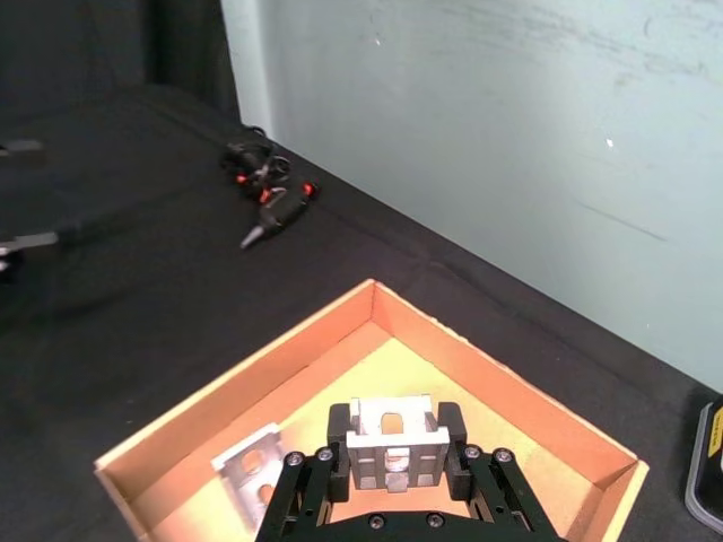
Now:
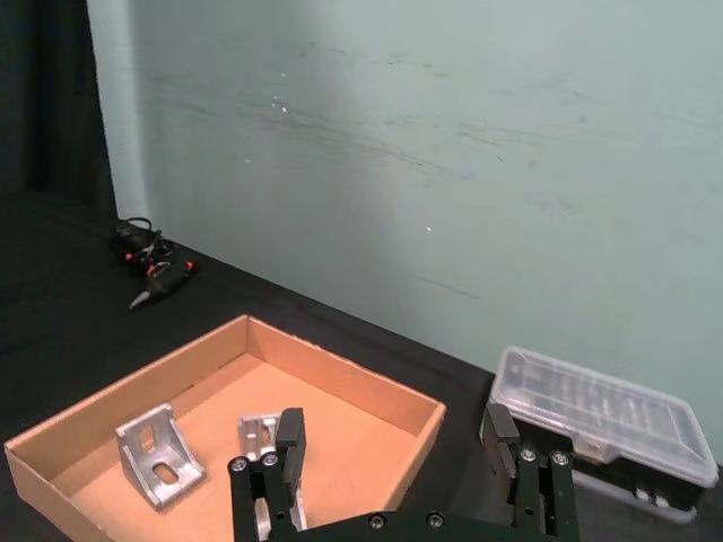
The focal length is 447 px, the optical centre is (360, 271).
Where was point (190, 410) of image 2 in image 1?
[301, 406]
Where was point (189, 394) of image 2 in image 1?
[302, 379]
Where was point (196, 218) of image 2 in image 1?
[317, 110]
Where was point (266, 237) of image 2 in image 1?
[394, 137]
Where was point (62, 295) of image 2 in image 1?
[174, 224]
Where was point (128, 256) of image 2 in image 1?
[240, 179]
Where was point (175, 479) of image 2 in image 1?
hidden
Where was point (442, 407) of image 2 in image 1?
[643, 466]
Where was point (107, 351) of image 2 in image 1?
[216, 306]
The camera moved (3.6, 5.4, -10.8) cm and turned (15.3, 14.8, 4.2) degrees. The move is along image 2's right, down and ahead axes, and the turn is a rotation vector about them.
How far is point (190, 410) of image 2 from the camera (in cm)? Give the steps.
Match in image 1: (301, 406)
Lens distortion: small
Corrected for the turn = (301, 406) rotated by (-15.3, -14.8, -4.2) degrees = (176, 579)
Shift in y = 579 − 410 = 169 px
Pixels from centre = 579 − 271 = 308 px
Depth = (focal length × move down − pixels from centre × move ahead) ÷ shift = (447 × 5.4 − 308 × (-10.8)) ÷ 169 = (2413.8 − (-3326.4)) ÷ 169 = 5740.2 ÷ 169 = 34.0 cm
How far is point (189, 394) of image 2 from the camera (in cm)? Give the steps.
Match in image 1: (302, 379)
Lens distortion: small
Corrected for the turn = (302, 379) rotated by (-15.3, -14.8, -4.2) degrees = (177, 542)
Shift in y = 542 − 394 = 148 px
Pixels from centre = 542 − 271 = 271 px
Depth = (focal length × move down − pixels from centre × move ahead) ÷ shift = (447 × 5.4 − 271 × (-10.8)) ÷ 148 = (2413.8 − (-2926.8)) ÷ 148 = 5340.6 ÷ 148 = 36.1 cm
